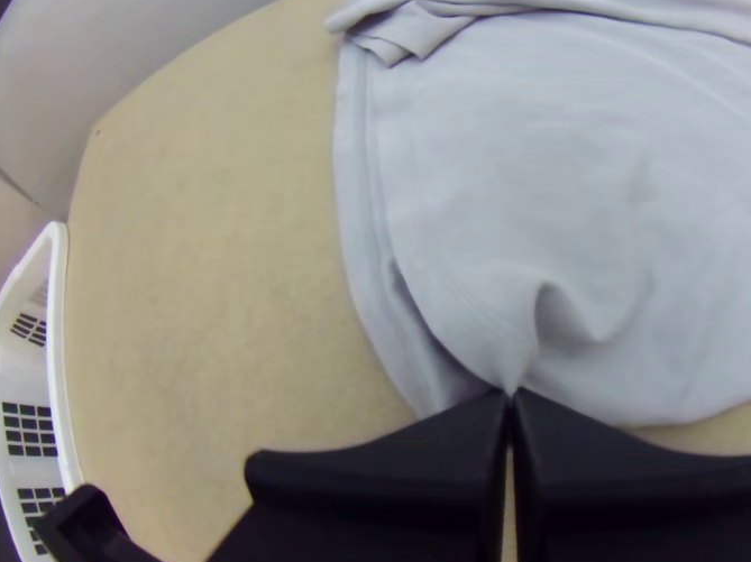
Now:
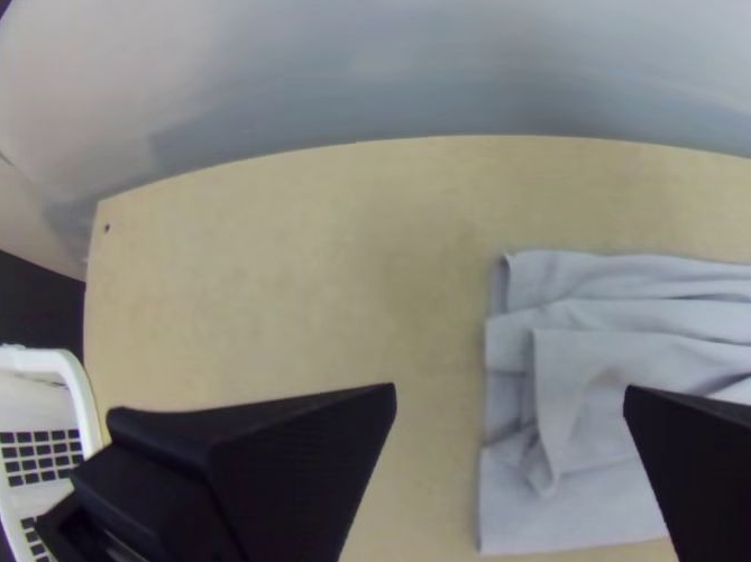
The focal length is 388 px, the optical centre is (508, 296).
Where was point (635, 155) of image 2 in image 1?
out of view
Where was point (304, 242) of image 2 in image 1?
[225, 55]
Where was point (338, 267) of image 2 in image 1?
[244, 54]
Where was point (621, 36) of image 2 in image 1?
out of view
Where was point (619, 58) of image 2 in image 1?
out of view
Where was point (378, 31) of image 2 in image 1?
out of view
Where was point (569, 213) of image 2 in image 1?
out of view
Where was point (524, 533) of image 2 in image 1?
[377, 154]
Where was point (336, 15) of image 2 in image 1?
out of view
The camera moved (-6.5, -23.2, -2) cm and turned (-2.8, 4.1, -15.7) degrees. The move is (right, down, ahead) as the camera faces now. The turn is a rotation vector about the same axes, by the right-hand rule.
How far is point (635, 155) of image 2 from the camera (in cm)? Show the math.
Match in image 1: out of view, so can't triangulate
Depth by eye: about 24.7 cm
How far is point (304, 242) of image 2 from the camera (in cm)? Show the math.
Match in image 1: (225, 55)
Lens distortion: too large to triangulate
Depth by eye: about 19.8 cm
